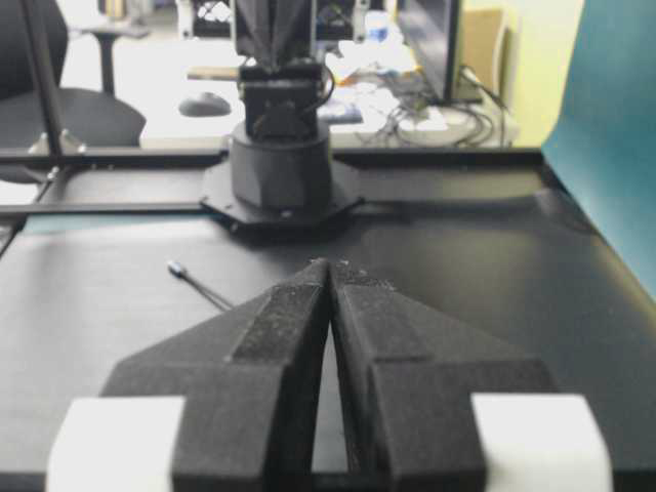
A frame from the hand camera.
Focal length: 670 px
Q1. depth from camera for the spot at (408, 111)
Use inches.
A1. 41.2 inches

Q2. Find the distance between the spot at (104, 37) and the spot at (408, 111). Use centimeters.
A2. 106.4 centimeters

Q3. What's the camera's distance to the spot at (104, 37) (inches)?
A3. 69.1 inches

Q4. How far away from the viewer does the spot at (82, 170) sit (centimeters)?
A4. 81.4 centimeters

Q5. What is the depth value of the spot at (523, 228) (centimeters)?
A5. 67.8 centimeters

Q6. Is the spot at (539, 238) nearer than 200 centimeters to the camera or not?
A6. Yep

